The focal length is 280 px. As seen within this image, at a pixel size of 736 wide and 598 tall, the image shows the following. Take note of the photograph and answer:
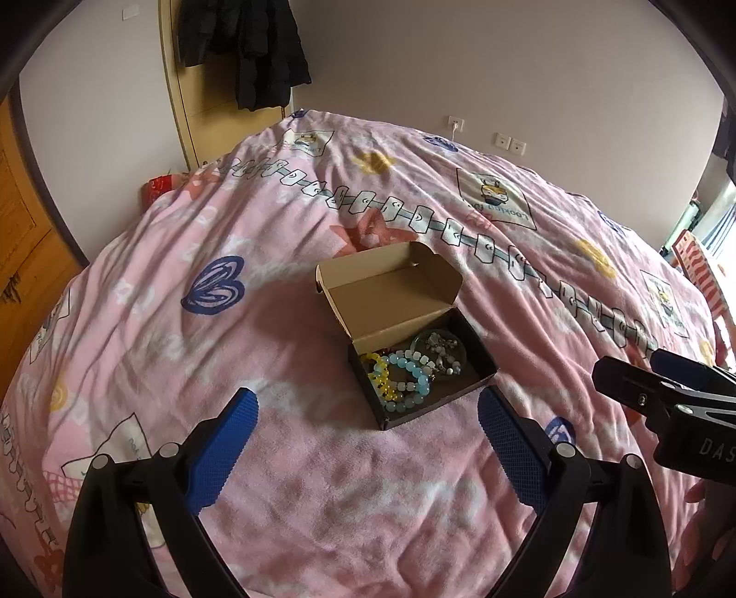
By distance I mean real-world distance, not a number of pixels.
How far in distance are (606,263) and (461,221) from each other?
1.103 feet

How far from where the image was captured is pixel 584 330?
36.8 centimetres

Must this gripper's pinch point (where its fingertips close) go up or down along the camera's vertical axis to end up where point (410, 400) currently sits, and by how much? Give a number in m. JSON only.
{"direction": "down", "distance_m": 0.060}

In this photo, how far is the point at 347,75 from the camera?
4.417ft

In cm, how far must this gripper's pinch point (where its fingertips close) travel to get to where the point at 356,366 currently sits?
19.0

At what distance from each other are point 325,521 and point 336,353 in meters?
0.199

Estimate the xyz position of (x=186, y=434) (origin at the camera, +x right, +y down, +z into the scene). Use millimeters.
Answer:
(-214, 140, 265)

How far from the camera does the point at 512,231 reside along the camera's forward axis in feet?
1.625

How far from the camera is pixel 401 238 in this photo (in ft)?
1.477

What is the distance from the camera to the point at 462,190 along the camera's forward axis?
58.4 centimetres

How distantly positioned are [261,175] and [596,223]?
848 mm

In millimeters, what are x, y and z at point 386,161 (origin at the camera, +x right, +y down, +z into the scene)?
(49, -375, 611)

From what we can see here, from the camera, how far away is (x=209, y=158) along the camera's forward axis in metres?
1.340

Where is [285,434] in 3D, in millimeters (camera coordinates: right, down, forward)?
(-88, 129, 281)

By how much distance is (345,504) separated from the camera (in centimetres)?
24.0

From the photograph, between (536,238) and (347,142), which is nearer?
(536,238)

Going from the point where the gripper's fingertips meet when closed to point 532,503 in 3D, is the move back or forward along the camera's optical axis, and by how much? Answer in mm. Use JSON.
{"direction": "back", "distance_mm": 68}

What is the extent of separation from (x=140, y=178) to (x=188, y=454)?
1.643 m

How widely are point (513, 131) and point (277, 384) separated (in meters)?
1.712

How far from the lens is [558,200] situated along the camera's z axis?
1.920 feet

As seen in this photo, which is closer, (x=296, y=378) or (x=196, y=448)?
(x=196, y=448)

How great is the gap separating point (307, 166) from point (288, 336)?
47.3 cm

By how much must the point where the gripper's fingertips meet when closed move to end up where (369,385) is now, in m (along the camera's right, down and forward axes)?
(0.003, 0.039, 0.164)

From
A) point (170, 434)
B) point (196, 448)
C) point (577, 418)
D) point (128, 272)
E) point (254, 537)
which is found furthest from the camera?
point (128, 272)

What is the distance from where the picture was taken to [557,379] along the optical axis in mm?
310

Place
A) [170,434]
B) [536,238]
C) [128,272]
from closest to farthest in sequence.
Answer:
1. [170,434]
2. [128,272]
3. [536,238]
